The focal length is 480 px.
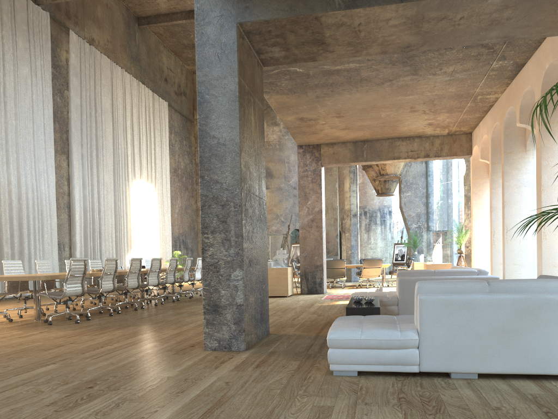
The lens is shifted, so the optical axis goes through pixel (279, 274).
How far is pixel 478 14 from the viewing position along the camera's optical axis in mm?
4682

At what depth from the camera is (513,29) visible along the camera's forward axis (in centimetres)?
502

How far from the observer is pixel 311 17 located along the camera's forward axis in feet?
15.3

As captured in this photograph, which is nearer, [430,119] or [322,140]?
[430,119]

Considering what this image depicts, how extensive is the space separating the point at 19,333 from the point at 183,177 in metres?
20.0

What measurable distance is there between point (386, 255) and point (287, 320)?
62.4 feet

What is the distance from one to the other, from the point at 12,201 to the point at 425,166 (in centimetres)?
1383

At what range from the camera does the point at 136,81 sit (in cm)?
2025

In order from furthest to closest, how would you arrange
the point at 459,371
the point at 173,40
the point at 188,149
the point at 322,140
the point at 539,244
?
the point at 188,149 > the point at 173,40 > the point at 322,140 > the point at 539,244 > the point at 459,371

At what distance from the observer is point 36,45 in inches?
560

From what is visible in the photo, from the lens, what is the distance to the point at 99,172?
17.3 m

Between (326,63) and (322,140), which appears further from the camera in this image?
(322,140)

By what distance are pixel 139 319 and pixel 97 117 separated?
481 inches

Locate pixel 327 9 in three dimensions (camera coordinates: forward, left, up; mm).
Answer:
(4568, -460, 2522)

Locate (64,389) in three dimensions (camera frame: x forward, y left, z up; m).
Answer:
(3.50, 1.57, -0.84)

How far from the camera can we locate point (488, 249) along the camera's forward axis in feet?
38.1

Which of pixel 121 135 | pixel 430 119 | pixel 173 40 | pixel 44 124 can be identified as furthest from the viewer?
pixel 173 40

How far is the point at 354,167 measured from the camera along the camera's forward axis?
18227 mm

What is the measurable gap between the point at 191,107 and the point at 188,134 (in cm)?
169

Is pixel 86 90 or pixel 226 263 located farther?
pixel 86 90

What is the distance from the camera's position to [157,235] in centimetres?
2187

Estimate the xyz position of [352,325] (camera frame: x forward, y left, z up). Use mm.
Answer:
(3874, -593, -413)

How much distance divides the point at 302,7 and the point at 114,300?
29.6 ft
